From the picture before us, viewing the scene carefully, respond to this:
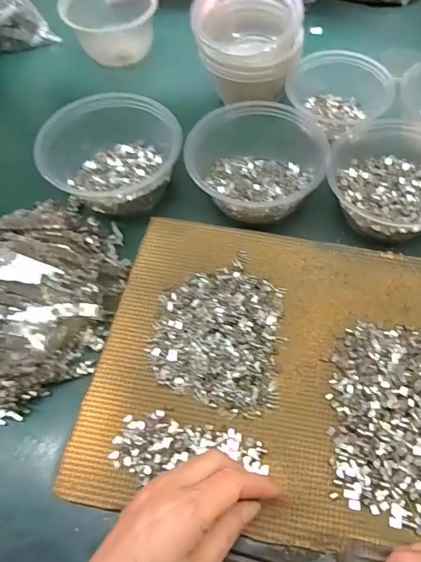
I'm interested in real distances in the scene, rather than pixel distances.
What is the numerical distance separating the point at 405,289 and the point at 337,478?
184 millimetres

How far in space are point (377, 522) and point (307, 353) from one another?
0.452 feet

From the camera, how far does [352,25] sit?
2.055ft

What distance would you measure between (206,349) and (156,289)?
86mm

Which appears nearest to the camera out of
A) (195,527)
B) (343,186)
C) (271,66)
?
(195,527)

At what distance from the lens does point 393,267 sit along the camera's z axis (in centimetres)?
41.3

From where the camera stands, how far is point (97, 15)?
0.645 meters

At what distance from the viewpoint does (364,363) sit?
0.360m

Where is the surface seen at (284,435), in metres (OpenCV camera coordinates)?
(0.060, 0.123, 0.347)

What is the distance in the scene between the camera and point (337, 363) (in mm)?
369

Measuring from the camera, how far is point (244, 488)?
0.284 meters

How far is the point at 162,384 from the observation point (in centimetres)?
37.5

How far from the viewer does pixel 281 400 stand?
360 millimetres

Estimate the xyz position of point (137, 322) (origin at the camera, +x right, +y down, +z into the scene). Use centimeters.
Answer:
(-6.3, 3.8, 41.3)

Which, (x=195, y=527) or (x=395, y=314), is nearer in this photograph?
(x=195, y=527)

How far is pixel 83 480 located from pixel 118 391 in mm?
70

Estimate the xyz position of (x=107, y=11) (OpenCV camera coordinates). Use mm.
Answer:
(-136, -368, 652)

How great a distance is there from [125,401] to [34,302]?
114mm

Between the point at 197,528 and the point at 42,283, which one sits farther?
the point at 42,283

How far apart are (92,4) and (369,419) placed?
0.663 meters

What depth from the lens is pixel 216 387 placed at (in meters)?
0.364

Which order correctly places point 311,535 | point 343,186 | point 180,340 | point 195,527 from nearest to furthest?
point 195,527 → point 311,535 → point 180,340 → point 343,186

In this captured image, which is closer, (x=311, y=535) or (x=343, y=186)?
(x=311, y=535)
